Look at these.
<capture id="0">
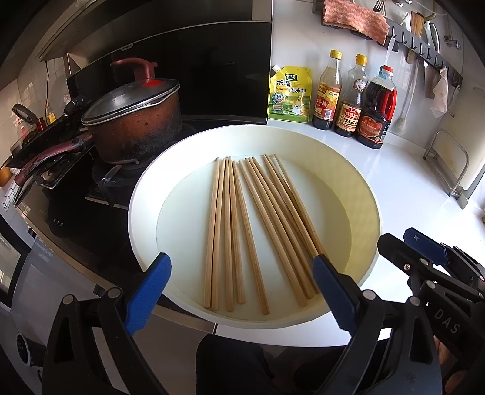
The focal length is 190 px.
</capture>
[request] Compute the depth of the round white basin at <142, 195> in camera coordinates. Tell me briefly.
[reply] About 7.9 in.
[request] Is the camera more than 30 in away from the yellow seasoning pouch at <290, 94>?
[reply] no
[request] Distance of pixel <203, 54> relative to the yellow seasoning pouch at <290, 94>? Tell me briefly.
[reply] It comes to 10.8 in.
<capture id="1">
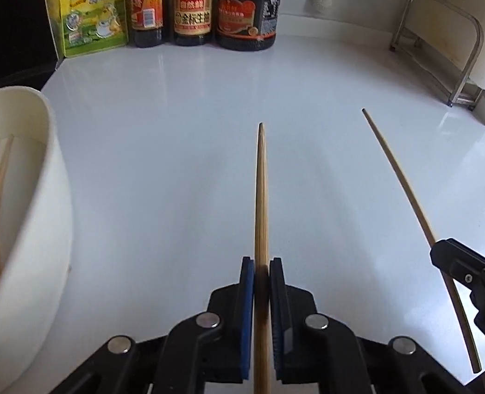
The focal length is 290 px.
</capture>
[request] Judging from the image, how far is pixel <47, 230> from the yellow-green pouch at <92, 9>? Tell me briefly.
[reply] approx 17.3 in
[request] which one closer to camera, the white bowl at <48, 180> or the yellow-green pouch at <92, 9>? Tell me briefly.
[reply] The white bowl is closer.
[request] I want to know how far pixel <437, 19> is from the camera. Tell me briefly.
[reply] 13.8 in from the camera.
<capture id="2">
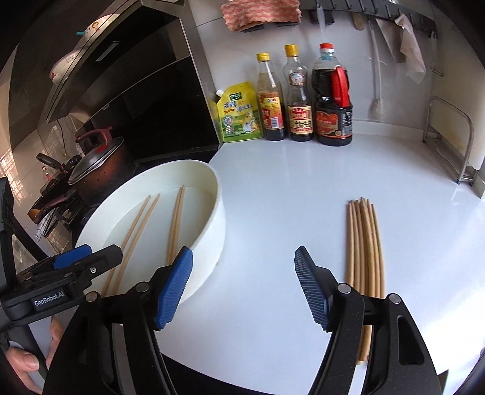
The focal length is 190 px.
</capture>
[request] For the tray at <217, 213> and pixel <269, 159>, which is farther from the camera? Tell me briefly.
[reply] Pixel <269, 159> is farther.
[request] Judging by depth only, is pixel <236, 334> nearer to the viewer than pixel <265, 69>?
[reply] yes
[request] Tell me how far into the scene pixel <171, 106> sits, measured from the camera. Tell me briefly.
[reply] Roughly 18.8 in.
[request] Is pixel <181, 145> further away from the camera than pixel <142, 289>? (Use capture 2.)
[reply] yes
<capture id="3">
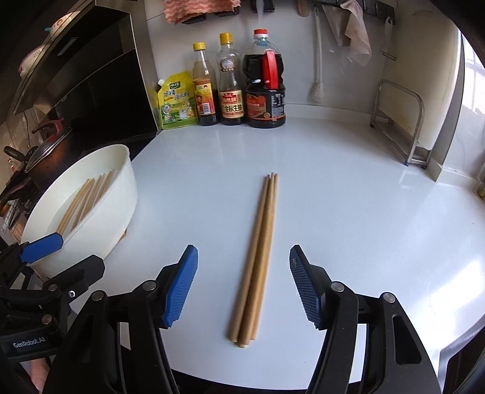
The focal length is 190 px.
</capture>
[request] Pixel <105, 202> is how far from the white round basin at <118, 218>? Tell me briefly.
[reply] Looks like 1.5 in.
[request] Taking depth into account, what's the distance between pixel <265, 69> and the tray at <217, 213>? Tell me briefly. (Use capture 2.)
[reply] The distance is about 15.5 in.
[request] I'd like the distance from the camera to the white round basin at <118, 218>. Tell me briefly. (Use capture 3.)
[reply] About 8.3 in from the camera.
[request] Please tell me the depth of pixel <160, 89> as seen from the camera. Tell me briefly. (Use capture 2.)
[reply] Pixel <160, 89> sits about 17.5 in away.
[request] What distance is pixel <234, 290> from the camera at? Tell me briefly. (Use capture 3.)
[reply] Close to 7.0 in.
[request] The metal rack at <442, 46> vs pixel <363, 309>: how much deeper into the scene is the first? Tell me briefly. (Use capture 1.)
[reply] by 7.4 in
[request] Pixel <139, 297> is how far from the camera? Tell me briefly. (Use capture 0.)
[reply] 2.7 in from the camera.
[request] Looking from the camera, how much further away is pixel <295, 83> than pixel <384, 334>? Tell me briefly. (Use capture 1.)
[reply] 7.4 in farther.
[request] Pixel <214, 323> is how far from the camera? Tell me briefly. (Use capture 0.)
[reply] Roughly 6.6 in from the viewpoint.
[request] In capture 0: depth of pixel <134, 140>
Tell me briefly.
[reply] I'd estimate 9.4 in.
